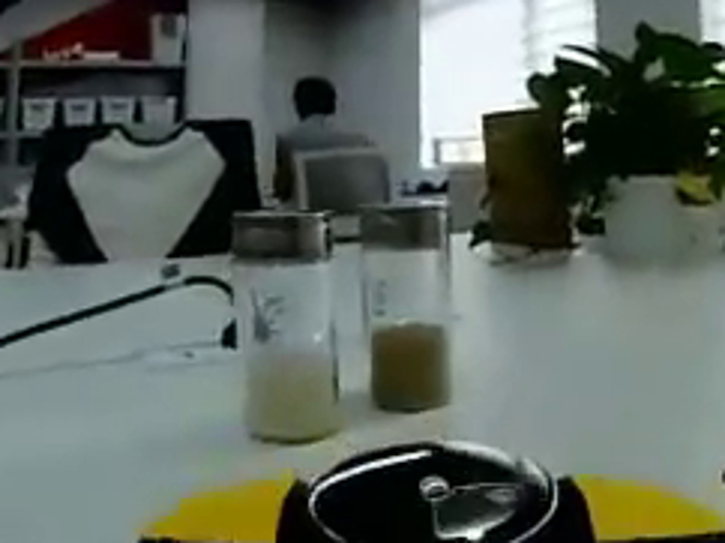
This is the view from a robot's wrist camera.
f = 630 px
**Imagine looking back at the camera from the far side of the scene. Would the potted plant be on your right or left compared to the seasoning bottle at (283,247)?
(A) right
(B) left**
B

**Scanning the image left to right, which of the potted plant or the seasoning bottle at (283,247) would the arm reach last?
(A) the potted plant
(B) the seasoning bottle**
A

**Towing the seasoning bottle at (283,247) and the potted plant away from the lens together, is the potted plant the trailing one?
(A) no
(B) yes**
A

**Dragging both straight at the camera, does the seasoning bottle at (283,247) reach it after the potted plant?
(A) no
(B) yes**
A

